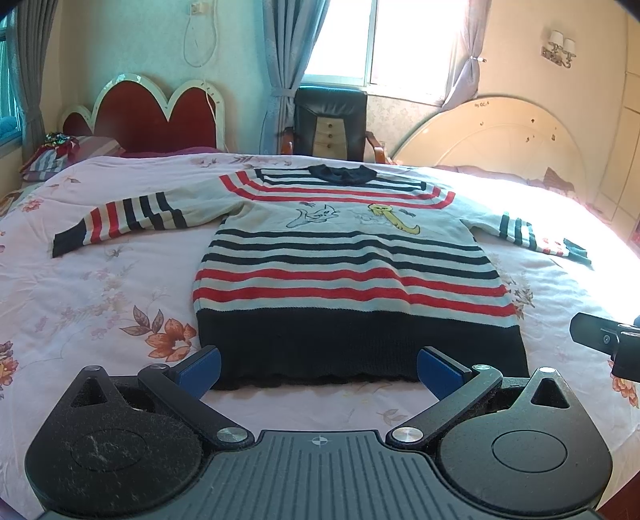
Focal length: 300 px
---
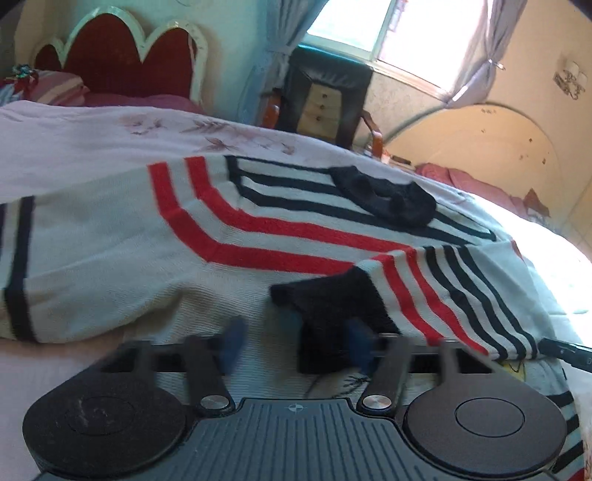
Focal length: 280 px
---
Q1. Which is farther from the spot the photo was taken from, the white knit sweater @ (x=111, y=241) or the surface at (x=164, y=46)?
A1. surface at (x=164, y=46)

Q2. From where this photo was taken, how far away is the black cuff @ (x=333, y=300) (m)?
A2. 0.17

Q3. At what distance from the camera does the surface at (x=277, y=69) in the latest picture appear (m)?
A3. 1.14

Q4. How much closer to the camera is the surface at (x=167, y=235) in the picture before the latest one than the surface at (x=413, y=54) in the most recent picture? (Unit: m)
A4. 0.74

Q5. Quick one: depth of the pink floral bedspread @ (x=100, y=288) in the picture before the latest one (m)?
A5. 0.33

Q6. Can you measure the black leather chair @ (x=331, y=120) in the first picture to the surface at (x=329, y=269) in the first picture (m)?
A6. 1.54

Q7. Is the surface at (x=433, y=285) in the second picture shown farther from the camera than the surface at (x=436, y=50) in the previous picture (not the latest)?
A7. no

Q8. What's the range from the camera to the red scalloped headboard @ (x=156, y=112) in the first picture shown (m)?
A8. 1.53

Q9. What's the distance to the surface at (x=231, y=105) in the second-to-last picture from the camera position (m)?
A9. 1.62

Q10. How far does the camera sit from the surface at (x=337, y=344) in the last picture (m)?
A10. 0.15

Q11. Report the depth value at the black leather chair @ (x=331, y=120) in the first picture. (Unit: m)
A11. 1.62

